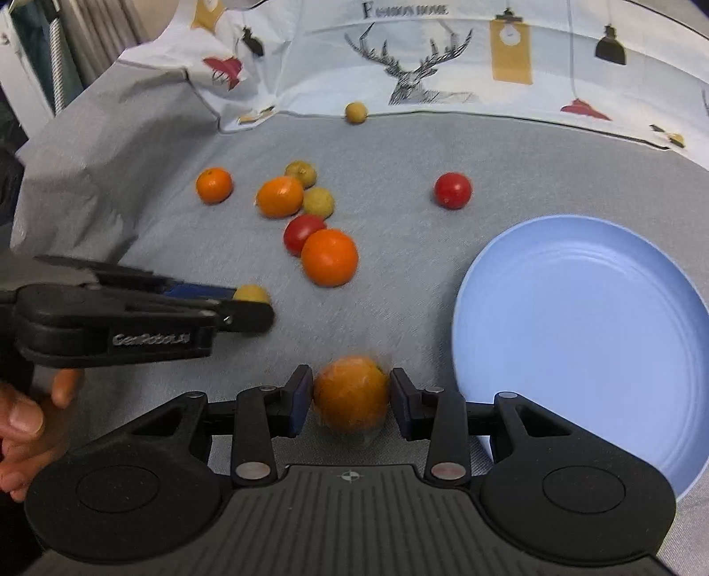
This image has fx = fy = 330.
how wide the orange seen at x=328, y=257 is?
0.038 m.
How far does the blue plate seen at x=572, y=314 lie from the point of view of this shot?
0.185 m.
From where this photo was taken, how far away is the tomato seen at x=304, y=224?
0.244 m.
